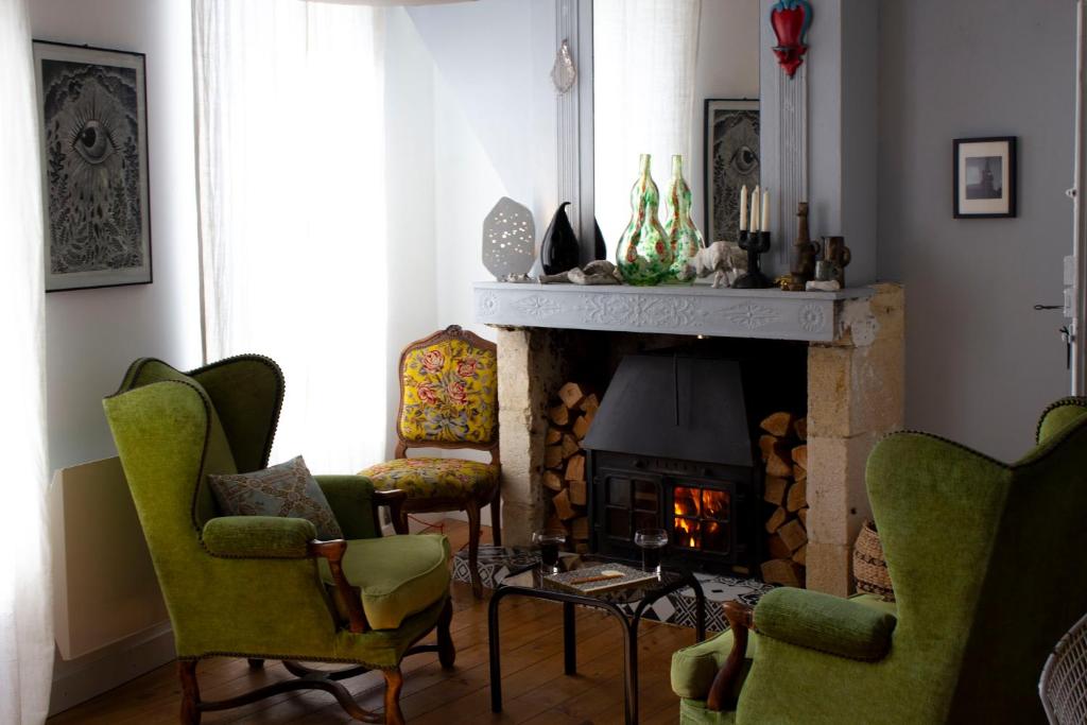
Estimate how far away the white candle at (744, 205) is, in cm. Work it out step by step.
Edges: (745, 184), (743, 231)
Real size ≈ 17.1 cm
Size in pixels = √((745 − 743)² + (231 − 184)²) = 47 px
Focal length ≈ 1240 px
Depth = focal length × real size ÷ size in pixels = 1240 × 17.1 ÷ 47 = 451.1 cm
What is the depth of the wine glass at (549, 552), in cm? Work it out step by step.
Edges: (548, 531), (548, 574)
Real size ≈ 13.4 cm
Size in pixels = 574 − 531 = 43 px
Depth = focal length × real size ÷ size in pixels = 1240 × 13.4 ÷ 43 = 386.4 cm
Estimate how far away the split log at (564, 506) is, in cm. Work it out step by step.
Edges: (560, 491), (568, 520)
Real size ≈ 12.8 cm
Size in pixels = √((568 − 560)² + (520 − 491)²) = 30 px
Depth = focal length × real size ÷ size in pixels = 1240 × 12.8 ÷ 30 = 529.1 cm
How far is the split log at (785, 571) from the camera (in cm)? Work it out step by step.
Edges: (761, 570), (804, 574)
Real size ≈ 16.3 cm
Size in pixels = √((804 − 761)² + (574 − 570)²) = 43 px
Depth = focal length × real size ÷ size in pixels = 1240 × 16.3 ÷ 43 = 470.0 cm
